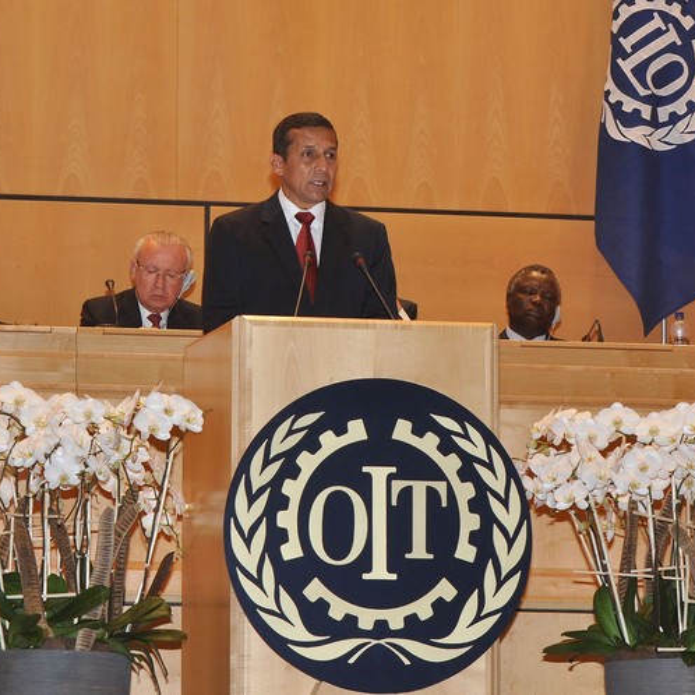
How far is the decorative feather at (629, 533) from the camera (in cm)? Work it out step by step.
Endpoints: (635, 501), (626, 577)
Physical size ≈ 15.7 cm
Size in pixels = √((635 - 626)² + (577 - 501)²) = 77 px
Focal length ≈ 3260 px
Depth = focal length · physical size / size in pixels = 3260 · 15.7 / 77 = 664.7 cm
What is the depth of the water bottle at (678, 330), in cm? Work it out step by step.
Endpoints: (679, 310), (679, 345)
Physical size ≈ 13.8 cm
Size in pixels = 345 - 310 = 35 px
Depth = focal length · physical size / size in pixels = 3260 · 13.8 / 35 = 1285.4 cm
